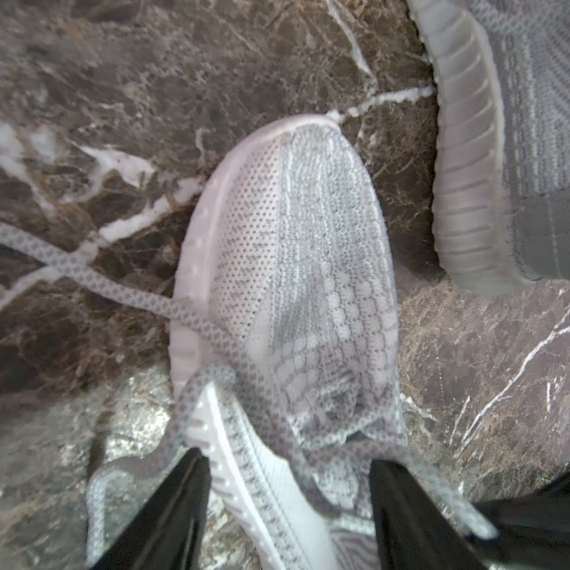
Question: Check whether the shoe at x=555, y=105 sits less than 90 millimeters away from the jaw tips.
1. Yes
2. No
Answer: 2

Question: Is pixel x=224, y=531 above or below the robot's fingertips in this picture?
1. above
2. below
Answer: 2

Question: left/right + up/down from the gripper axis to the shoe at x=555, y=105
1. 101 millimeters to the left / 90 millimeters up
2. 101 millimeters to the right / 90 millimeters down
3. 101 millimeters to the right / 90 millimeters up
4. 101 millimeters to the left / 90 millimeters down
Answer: 3

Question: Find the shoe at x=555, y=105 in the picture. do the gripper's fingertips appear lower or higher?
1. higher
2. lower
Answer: 2

